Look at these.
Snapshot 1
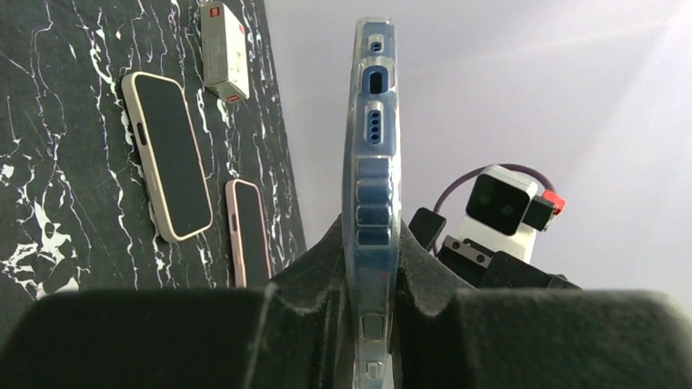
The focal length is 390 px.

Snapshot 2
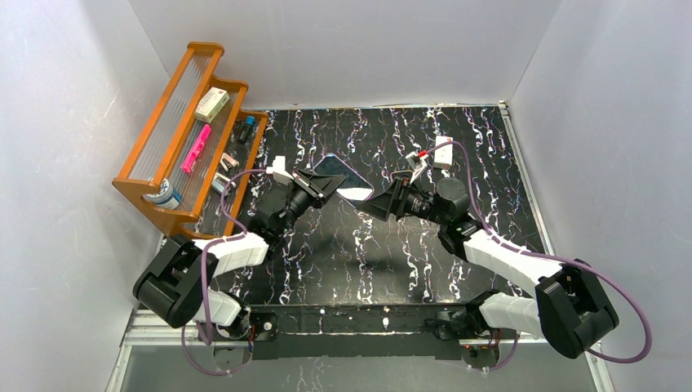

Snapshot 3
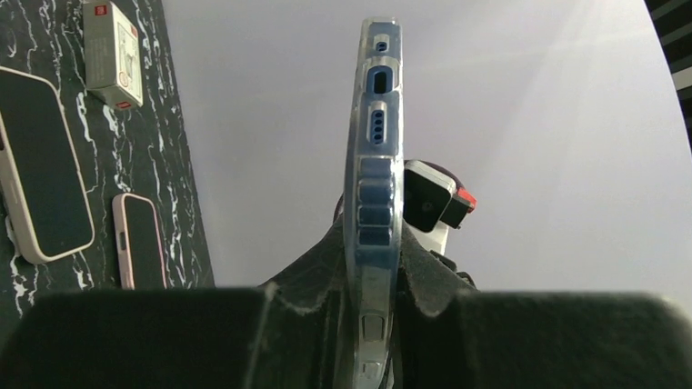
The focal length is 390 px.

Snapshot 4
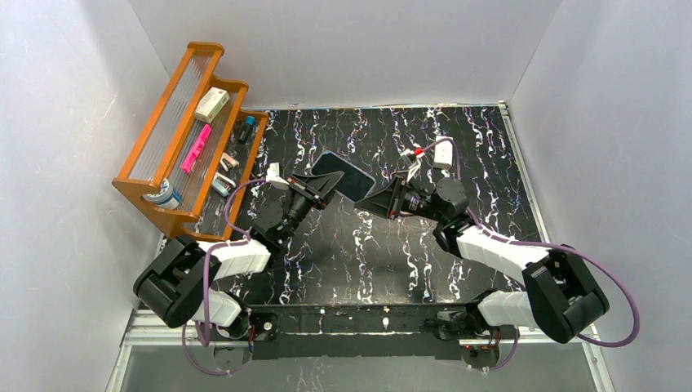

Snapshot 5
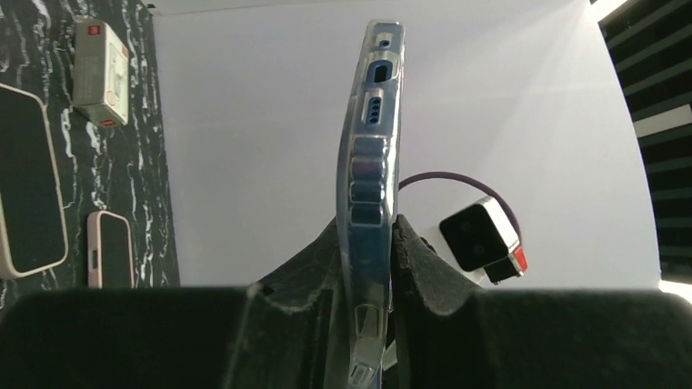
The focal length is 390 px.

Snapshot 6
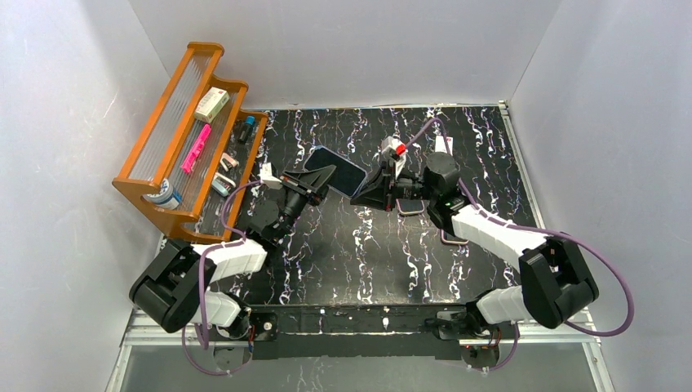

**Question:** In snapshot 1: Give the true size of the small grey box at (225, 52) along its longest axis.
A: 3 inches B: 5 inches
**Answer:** B

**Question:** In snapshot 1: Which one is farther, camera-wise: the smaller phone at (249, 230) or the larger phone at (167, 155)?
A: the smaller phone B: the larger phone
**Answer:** A

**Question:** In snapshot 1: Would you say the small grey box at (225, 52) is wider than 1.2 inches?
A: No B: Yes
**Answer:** B

